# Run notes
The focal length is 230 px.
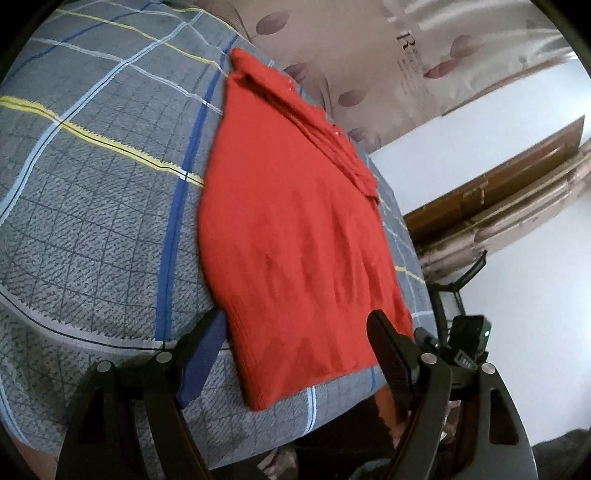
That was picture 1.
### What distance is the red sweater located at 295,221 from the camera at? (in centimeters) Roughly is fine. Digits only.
21

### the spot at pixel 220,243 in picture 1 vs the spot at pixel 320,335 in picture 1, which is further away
spot at pixel 320,335 in picture 1

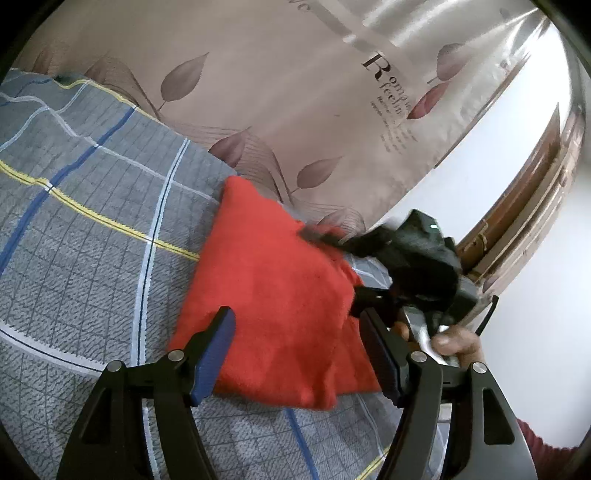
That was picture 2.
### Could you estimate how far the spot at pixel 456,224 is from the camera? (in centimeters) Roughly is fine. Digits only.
68

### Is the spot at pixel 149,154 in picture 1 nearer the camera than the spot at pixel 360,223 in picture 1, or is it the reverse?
spot at pixel 149,154 in picture 1

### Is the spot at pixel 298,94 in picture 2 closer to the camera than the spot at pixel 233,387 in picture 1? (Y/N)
N

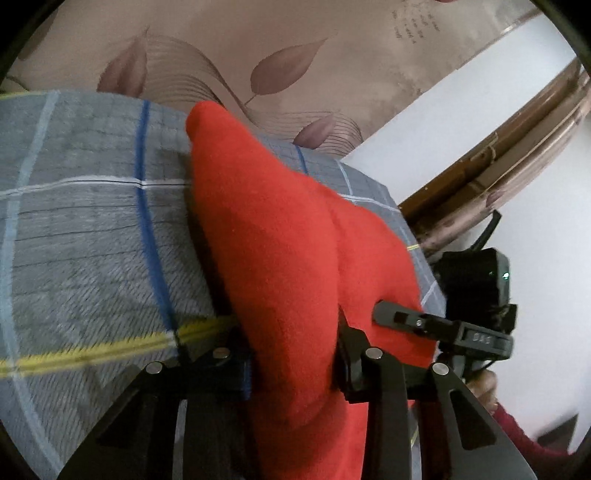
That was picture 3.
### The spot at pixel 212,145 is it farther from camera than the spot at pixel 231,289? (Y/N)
Y

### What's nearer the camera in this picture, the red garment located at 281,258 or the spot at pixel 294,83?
red garment located at 281,258

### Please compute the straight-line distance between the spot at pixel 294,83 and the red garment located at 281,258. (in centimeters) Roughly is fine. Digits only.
23

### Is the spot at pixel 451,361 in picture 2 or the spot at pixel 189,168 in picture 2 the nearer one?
spot at pixel 451,361 in picture 2

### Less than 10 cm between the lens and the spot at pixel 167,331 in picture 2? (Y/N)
N

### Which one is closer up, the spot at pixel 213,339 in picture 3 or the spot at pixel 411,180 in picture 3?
spot at pixel 213,339 in picture 3

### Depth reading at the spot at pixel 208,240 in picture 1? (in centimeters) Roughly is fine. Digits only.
13

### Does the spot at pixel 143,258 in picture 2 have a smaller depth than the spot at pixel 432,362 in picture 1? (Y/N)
N

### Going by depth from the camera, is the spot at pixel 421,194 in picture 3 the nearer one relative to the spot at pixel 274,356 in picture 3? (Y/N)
N

